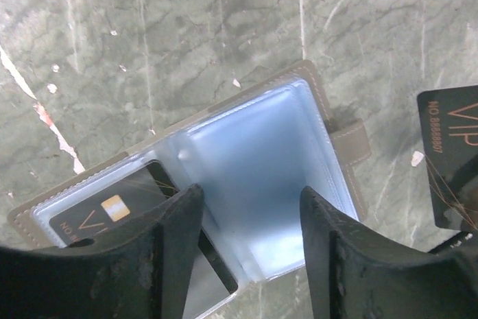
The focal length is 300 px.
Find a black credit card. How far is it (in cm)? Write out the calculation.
Location: (142, 190)
Endpoints: (60, 237), (167, 176)
Size in the image = √((167 - 60)² + (237 - 176)²) = 123 px
True size ≈ 5.6 cm
Distance from the camera = focal length · true size / size in the image = 300 · 5.6 / 123 = 13.7 cm
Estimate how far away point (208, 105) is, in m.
0.147
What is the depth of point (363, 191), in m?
0.184
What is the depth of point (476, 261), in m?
0.033
